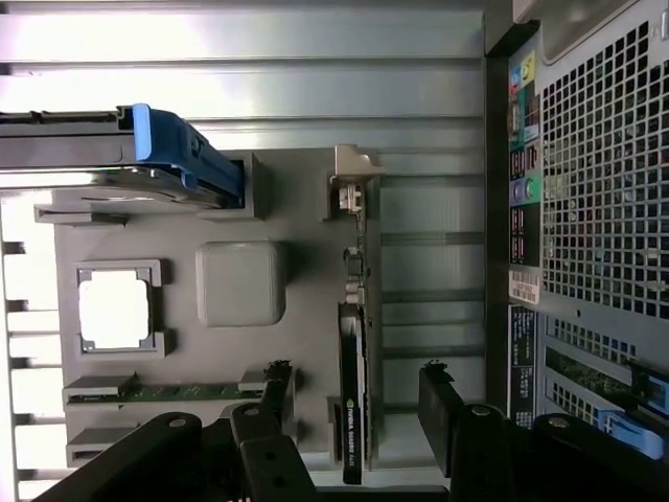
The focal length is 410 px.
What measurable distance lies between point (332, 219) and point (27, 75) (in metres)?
0.230

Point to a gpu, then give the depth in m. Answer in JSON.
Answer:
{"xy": [353, 335], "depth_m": 0.206}

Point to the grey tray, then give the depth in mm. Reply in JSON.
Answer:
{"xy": [303, 209], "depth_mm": 276}

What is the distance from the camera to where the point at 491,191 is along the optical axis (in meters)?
0.266

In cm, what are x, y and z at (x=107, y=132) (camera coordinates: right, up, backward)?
(-7.0, 3.8, -12.5)

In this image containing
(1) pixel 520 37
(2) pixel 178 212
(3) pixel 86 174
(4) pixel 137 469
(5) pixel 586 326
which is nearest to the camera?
(4) pixel 137 469

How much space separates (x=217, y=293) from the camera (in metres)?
0.137

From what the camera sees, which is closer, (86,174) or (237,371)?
(86,174)

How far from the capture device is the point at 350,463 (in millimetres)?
212

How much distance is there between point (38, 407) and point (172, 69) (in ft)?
0.831

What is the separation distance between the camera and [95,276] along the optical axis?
260 millimetres

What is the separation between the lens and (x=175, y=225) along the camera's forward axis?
0.274m

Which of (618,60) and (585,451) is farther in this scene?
(618,60)

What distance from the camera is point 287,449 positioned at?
0.085 m

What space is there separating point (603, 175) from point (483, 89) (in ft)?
0.388

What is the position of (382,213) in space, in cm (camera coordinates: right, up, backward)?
(3.3, 2.9, -28.3)

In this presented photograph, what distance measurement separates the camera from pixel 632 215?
0.526ft

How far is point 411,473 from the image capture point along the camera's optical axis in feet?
0.956

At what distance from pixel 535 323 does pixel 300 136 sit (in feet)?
0.660
